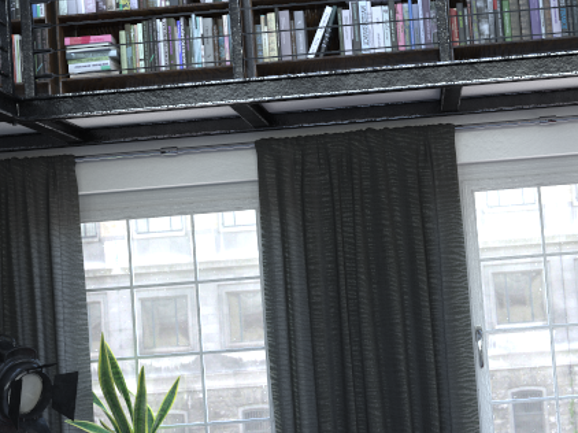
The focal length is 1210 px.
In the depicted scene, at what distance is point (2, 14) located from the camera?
495 cm

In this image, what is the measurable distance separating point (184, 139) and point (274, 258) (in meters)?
0.73

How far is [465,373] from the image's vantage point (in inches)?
219

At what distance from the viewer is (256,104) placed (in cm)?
540

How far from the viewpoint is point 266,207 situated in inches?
225

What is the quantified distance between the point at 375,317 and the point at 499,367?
0.67 metres

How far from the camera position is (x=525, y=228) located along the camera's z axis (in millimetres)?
5795

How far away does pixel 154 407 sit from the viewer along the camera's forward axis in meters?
5.96

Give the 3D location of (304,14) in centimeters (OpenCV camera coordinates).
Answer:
(8, -97, 581)

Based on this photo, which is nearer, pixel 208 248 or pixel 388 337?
pixel 388 337

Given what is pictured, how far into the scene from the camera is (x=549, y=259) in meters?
5.78

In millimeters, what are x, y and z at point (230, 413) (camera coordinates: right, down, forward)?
(-278, 949, 5914)

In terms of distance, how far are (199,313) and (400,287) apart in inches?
40.0

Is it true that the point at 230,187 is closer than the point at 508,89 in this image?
No

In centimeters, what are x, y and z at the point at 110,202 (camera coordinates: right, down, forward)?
(-87, -7, 602)

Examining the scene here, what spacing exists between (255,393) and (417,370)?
83cm

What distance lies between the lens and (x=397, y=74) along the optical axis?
15.8ft

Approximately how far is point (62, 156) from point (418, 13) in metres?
1.81

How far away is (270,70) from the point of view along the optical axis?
18.8 ft

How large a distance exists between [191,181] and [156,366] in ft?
3.02

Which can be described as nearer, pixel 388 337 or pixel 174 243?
pixel 388 337
